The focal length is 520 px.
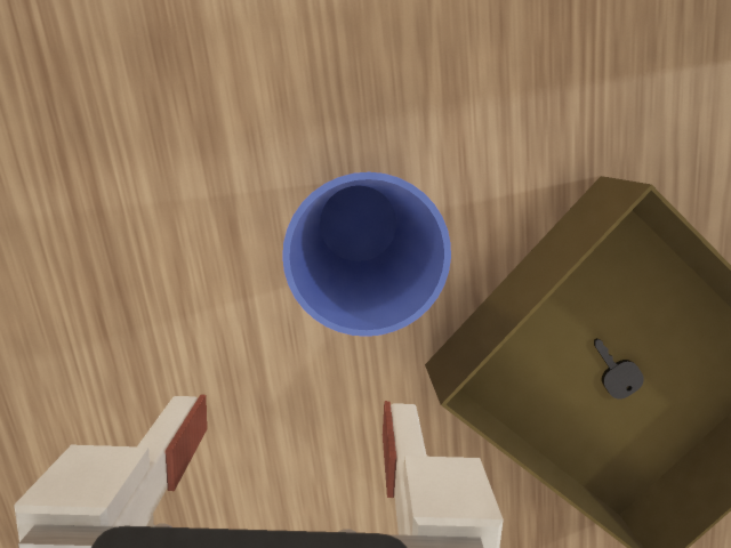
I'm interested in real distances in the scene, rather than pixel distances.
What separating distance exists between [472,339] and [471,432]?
8.3 centimetres

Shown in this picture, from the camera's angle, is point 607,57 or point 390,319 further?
point 607,57

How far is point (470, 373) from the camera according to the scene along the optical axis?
28.4 cm

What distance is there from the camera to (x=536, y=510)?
0.373m

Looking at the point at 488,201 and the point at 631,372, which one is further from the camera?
the point at 631,372

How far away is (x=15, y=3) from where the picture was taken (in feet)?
0.879

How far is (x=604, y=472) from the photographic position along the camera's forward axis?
1.195ft

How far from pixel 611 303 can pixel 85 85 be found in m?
0.336

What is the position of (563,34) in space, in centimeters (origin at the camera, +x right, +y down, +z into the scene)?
(11.1, -13.4, 28.8)

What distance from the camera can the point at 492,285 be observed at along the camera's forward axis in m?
0.325

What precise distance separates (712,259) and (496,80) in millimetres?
155

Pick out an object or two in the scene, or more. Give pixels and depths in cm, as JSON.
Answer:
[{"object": "cup", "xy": [367, 254], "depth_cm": 31.1}, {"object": "key", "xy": [619, 375], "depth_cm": 34.1}, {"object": "bin", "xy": [556, 369], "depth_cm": 34.0}]

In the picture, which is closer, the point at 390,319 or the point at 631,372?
the point at 390,319

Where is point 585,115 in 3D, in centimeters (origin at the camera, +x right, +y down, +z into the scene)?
(12.8, -9.2, 30.1)

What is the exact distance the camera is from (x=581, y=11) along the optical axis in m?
0.286

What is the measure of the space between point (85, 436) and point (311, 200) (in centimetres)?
24.2

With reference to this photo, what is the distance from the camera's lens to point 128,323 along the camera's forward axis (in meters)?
0.317

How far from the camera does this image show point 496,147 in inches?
11.91
